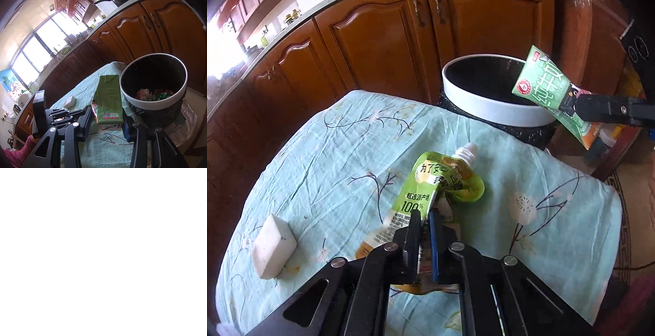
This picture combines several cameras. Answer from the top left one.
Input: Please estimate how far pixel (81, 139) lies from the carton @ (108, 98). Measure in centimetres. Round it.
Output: approximately 7cm
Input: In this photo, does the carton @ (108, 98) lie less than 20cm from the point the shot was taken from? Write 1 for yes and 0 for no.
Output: 1
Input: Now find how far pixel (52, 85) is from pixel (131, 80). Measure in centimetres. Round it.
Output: approximately 165cm
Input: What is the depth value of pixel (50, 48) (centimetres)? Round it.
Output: approximately 161cm
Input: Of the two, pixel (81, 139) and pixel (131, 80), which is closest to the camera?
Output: pixel (81, 139)
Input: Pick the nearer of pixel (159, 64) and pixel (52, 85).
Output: pixel (159, 64)
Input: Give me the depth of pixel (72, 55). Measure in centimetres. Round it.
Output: approximately 139cm
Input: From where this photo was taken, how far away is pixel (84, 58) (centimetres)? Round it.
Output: approximately 150cm
